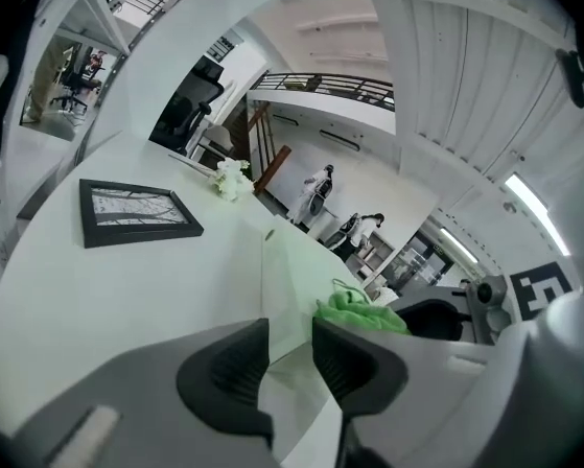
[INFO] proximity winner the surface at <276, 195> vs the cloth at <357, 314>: The cloth at <357, 314>.
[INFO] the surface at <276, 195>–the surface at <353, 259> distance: 2.83 meters.
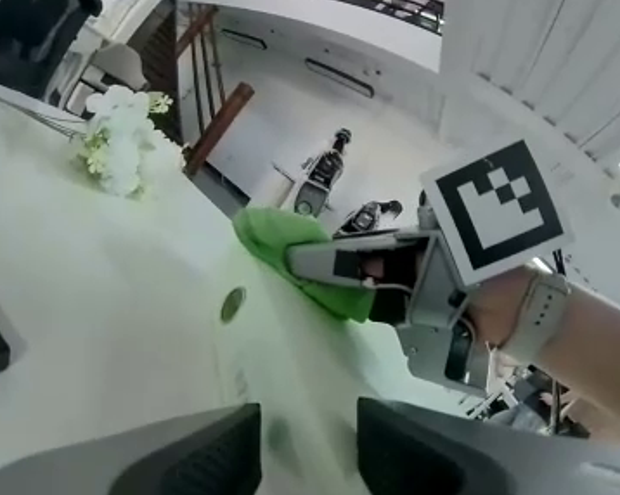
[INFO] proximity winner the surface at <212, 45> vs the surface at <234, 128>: The surface at <212, 45>.
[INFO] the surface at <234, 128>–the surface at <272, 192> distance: 1.62 meters.
